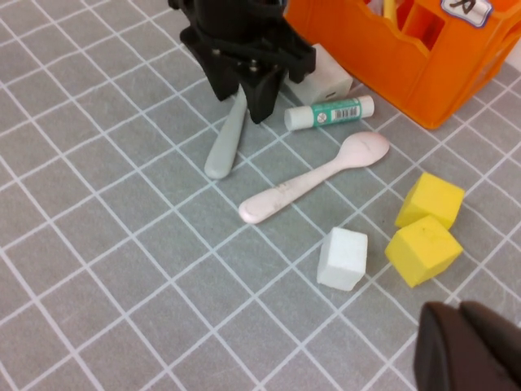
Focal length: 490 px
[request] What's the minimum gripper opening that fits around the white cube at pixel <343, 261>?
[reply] Roughly 1.4 inches.
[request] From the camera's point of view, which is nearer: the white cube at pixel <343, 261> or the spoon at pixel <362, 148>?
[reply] The white cube.
